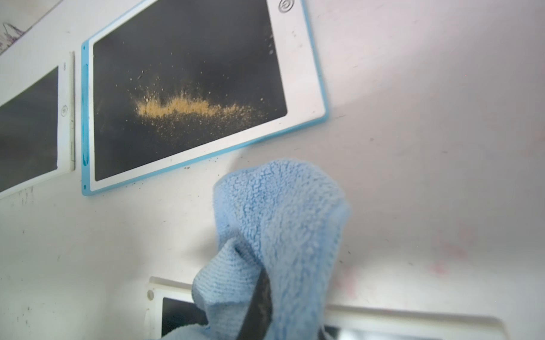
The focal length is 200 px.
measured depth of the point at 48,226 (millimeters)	263
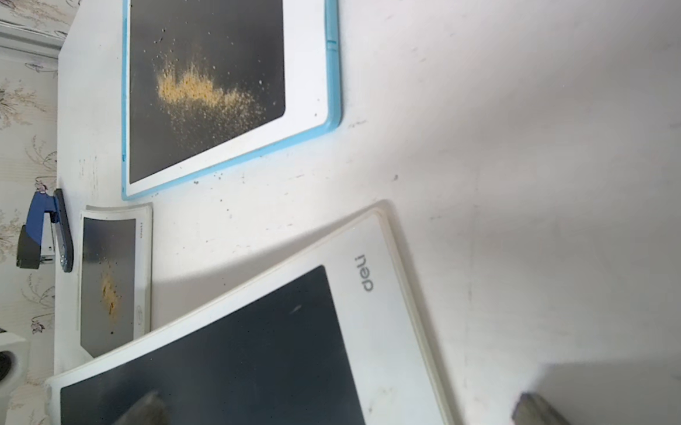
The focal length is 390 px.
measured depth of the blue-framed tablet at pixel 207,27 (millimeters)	208
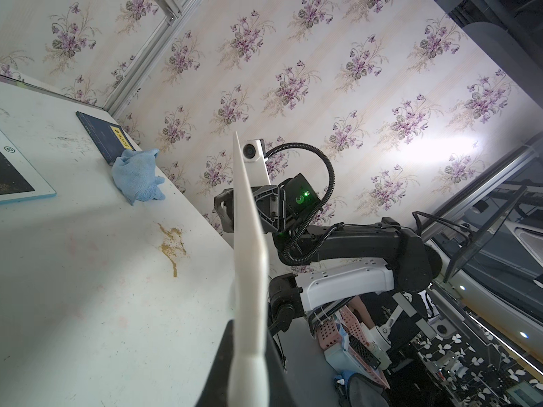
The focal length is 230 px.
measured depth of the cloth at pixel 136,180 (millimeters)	484
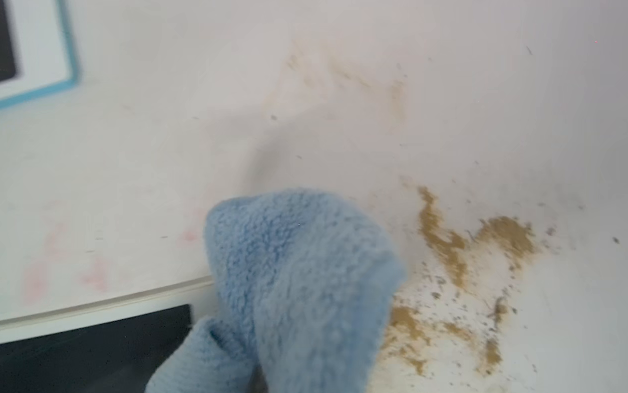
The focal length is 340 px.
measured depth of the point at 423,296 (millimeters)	192
